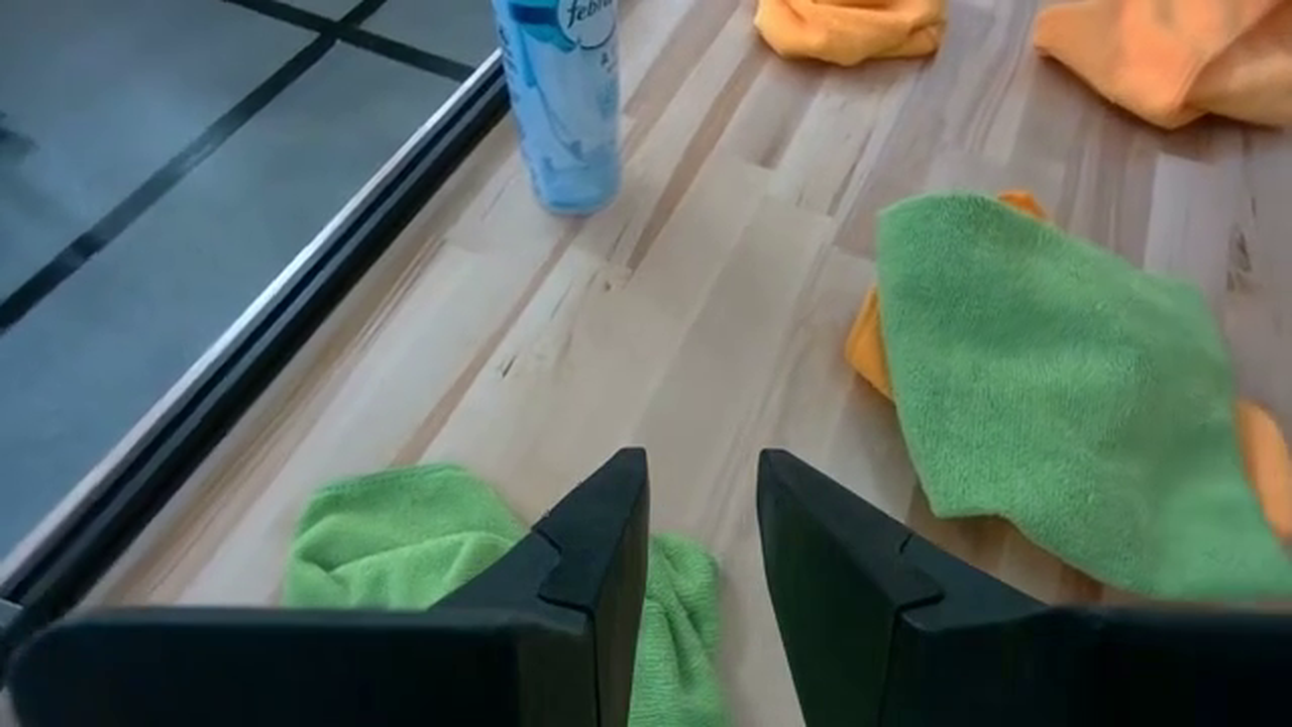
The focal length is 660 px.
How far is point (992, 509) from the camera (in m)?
0.266
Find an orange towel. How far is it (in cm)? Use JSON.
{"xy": [1181, 59], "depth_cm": 42.2}
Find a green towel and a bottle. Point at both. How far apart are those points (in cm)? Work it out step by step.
Green towel: pixel (1060, 372), depth ≈ 28.6 cm
Bottle: pixel (558, 33), depth ≈ 29.5 cm
Difference across the image ≈ 27.1 cm
Depth difference = 29.5 − 28.6 = 0.9 cm
Total distance = √(difference across the image² + depth difference²) = √(27.1² + 0.9²) = 27.1 cm
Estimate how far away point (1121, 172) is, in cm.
41.9
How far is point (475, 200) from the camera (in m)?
0.406
